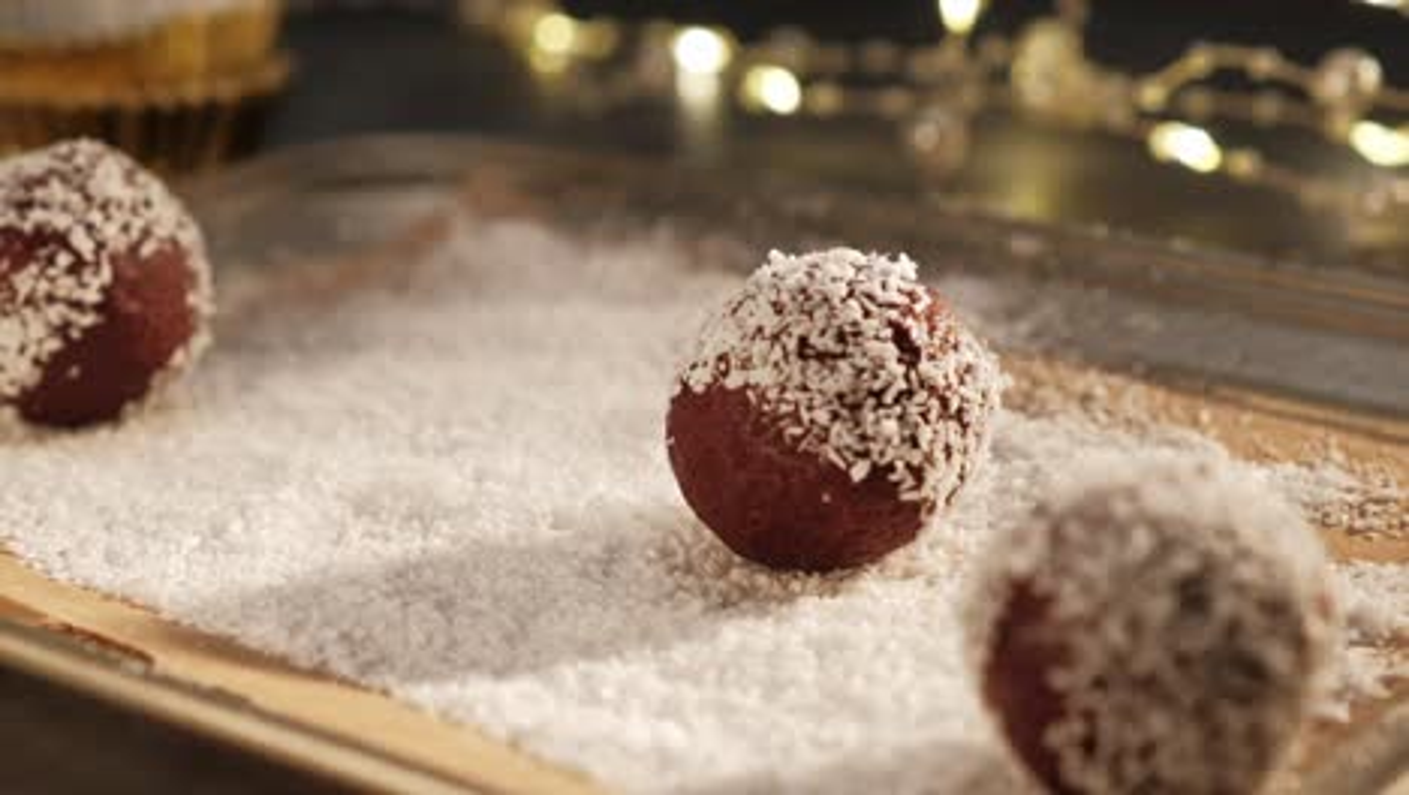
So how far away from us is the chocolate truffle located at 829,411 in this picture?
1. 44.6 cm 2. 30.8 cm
2
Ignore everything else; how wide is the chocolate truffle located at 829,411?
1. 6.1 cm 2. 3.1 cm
2
